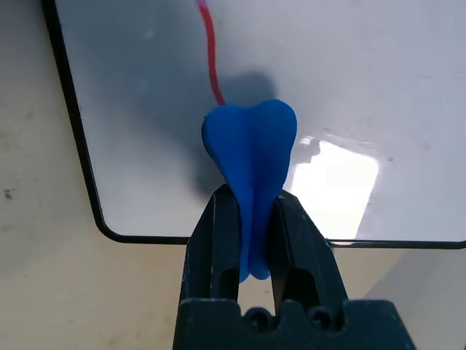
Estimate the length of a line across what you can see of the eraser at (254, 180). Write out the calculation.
Real span ≈ 6.9 cm
Edge pixels: (247, 108), (265, 278)
Span in pixels = √((265 − 247)² + (278 − 108)²) = 171 px
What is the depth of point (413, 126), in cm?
13.1
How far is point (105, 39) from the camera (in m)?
0.112
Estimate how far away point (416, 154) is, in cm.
13.7
